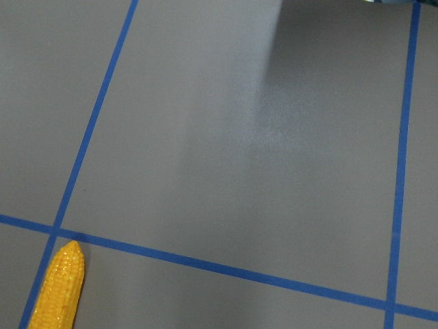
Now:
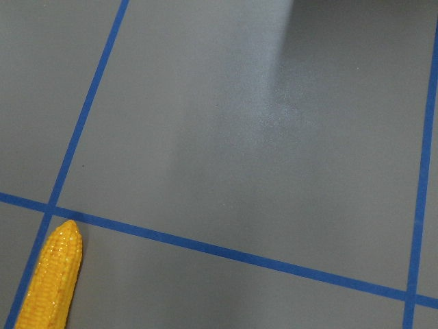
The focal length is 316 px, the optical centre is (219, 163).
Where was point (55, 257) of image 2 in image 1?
[59, 275]
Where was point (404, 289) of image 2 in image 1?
[384, 299]
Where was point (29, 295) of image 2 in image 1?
[35, 311]
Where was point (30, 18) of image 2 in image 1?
[35, 55]
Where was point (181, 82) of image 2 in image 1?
[174, 110]
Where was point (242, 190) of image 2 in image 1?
[231, 209]
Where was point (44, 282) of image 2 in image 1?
[49, 299]
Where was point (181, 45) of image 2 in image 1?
[173, 76]
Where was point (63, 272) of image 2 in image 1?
[67, 289]
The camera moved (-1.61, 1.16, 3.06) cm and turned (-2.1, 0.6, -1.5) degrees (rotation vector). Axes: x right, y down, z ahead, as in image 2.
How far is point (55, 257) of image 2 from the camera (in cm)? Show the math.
Same point in image 1: (59, 275)
Lens distortion: small
Corrected for the turn = (59, 275) rotated by (2.1, -0.6, 1.5) degrees = (54, 258)
Shift in x = 54 − 55 = -1 px, too small to triangulate
Depth by eye ≈ 31.5 cm
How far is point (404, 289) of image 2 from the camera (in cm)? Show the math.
Same point in image 1: (384, 299)
Lens distortion: small
Corrected for the turn = (384, 299) rotated by (2.1, -0.6, 1.5) degrees = (374, 289)
Shift in x = 374 − 404 = -30 px
Pixels from centre = 374 − 219 = 155 px
Depth = (focal length × move right − pixels from centre × move ahead) ÷ shift = (316 × (-1.61) − 155 × 3.06) ÷ (-30) = (-508.76 − 474.3) ÷ (-30) = -983.06 ÷ (-30) = 32.8 cm
